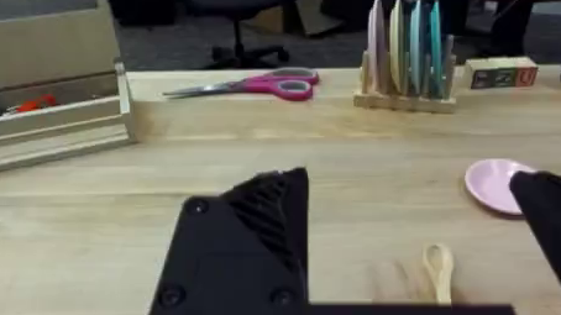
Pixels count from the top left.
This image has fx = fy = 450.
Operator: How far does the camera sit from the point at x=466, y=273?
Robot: About 35.9 cm.
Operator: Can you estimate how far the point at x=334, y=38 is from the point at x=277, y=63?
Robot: About 55.2 cm.
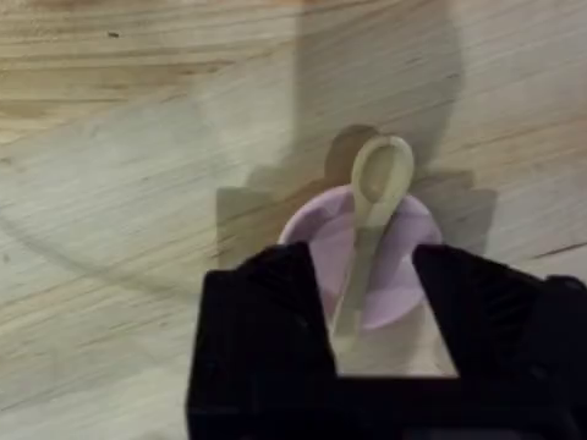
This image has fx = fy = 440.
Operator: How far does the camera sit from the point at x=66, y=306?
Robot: About 22.1 cm.
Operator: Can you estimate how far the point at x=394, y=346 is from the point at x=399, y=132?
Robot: About 12.0 cm.
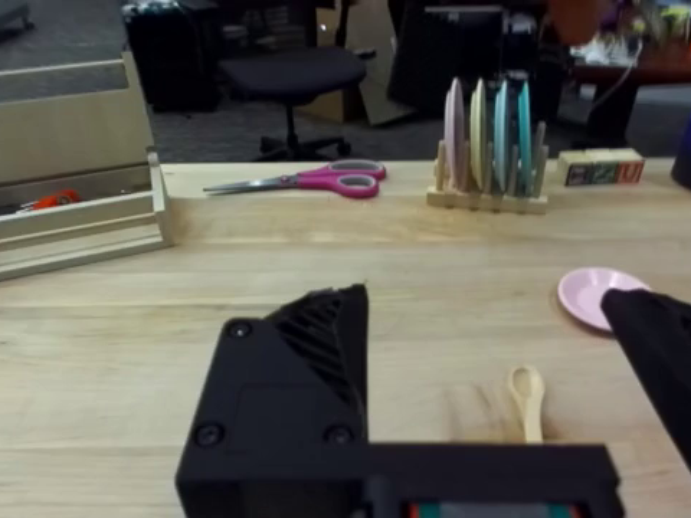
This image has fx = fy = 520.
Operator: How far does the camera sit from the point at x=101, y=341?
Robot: About 41.8 cm.
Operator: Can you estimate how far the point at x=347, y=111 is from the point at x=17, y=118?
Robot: About 253.9 cm.
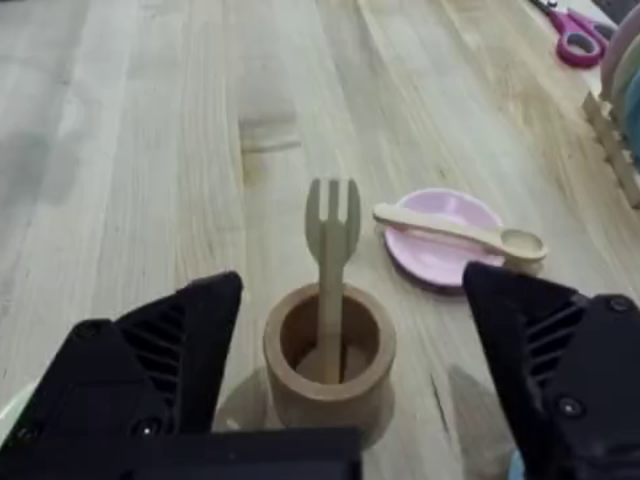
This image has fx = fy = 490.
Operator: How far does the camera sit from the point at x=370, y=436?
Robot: About 24.3 cm.
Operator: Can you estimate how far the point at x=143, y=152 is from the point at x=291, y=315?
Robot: About 21.3 cm.
